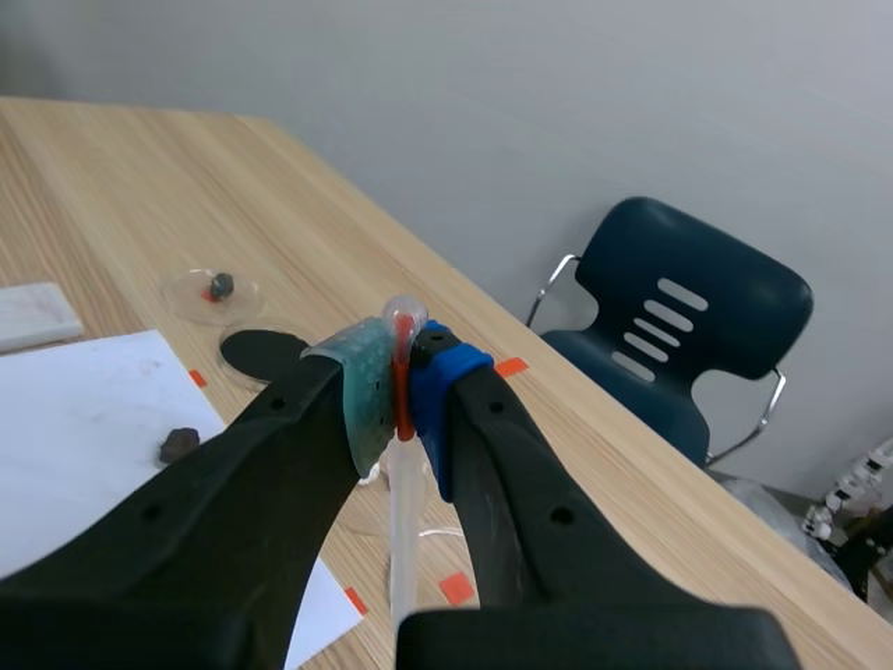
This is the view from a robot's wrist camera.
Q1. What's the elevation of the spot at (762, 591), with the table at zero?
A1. 0.000 m

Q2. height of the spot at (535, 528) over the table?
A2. 0.283 m

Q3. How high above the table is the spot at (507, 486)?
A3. 0.280 m

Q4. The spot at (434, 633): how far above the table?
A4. 0.290 m

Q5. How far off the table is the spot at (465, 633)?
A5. 0.292 m

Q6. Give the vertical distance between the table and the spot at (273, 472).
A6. 0.264 m

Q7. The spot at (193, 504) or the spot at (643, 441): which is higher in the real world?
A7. the spot at (193, 504)

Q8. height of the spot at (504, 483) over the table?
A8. 0.280 m

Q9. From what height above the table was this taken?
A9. 0.332 m

